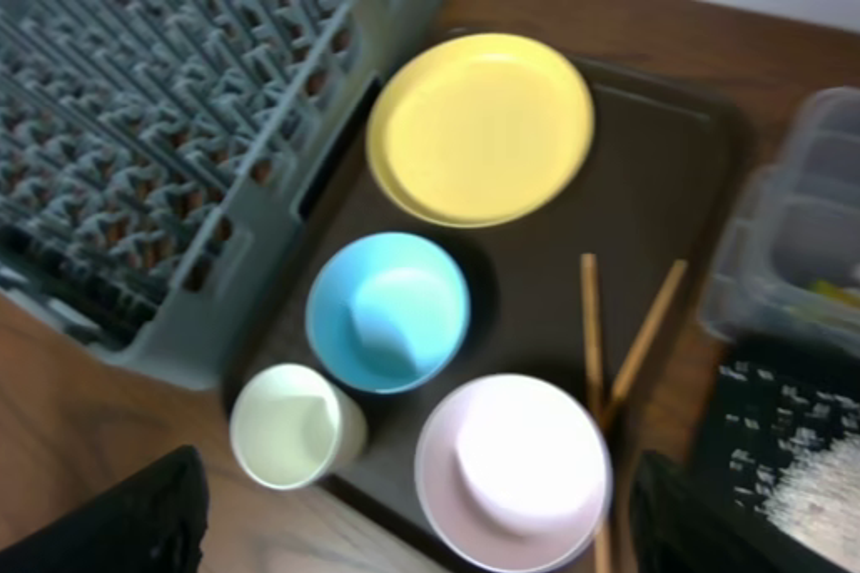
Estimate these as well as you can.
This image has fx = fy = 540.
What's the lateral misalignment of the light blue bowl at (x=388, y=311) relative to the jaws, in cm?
2.0 centimetres to the left.
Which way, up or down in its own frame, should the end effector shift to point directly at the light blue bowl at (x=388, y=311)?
Down.
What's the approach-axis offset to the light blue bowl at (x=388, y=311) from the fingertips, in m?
0.321 metres.
